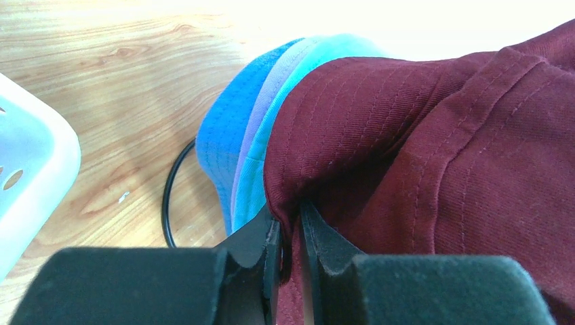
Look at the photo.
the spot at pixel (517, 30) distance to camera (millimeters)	532
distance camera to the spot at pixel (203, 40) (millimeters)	263
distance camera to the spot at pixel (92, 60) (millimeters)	184
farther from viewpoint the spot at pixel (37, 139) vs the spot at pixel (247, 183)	spot at pixel (247, 183)
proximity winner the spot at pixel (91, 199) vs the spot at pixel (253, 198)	spot at pixel (253, 198)
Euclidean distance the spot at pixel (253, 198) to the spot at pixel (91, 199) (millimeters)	123
